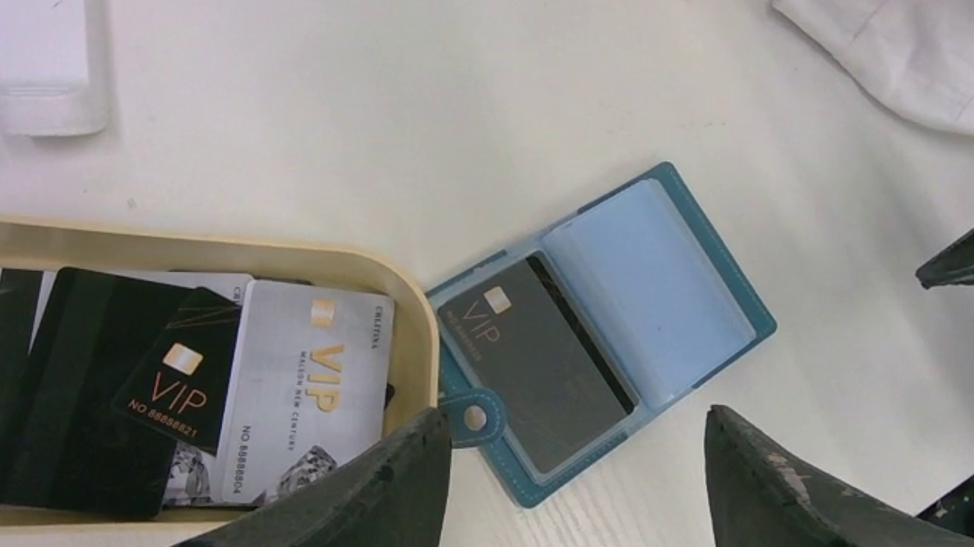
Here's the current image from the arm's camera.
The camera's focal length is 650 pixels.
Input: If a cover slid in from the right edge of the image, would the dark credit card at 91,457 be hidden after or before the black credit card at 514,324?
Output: After
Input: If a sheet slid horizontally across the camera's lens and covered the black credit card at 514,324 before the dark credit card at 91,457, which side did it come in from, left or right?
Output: Right
